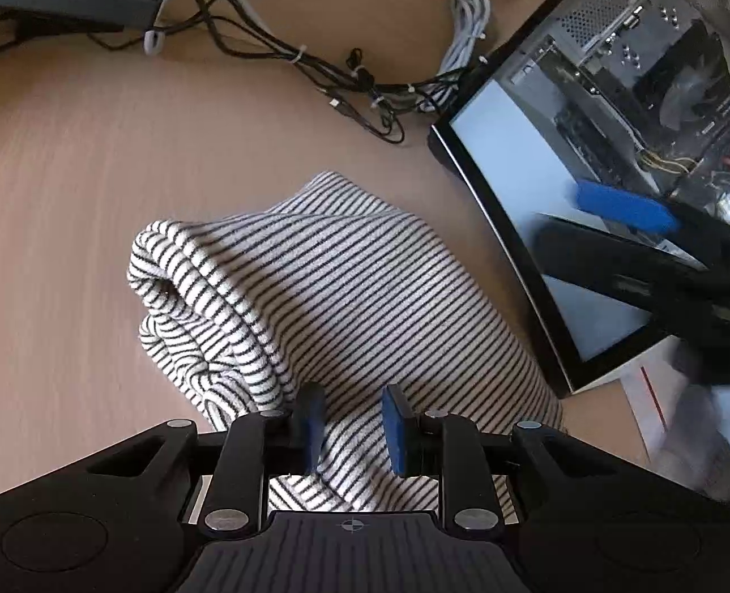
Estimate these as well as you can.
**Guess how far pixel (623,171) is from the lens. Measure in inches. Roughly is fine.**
14

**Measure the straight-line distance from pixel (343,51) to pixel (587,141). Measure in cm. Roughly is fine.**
30

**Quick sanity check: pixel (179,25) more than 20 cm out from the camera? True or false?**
true

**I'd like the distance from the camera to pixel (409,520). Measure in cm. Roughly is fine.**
6

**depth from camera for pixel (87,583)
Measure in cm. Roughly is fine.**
4

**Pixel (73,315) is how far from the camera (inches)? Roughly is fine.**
7

